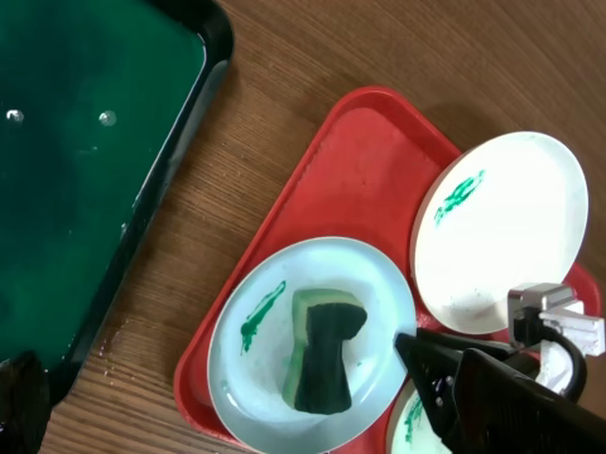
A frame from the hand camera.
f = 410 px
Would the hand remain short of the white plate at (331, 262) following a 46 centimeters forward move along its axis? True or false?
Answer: false
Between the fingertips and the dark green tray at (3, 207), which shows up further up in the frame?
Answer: the dark green tray at (3, 207)
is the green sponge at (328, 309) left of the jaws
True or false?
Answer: false
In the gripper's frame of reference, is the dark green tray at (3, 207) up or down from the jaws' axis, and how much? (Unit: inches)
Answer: down by 1.1
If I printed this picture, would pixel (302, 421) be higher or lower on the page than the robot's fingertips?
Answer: lower
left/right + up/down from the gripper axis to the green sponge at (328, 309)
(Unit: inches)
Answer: right by 2.3, down by 4.6
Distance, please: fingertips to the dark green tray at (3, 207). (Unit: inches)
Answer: 8.8
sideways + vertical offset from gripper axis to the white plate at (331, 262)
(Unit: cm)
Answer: right by 6.4, down by 10.0
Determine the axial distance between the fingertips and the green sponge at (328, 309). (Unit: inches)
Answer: 6.9
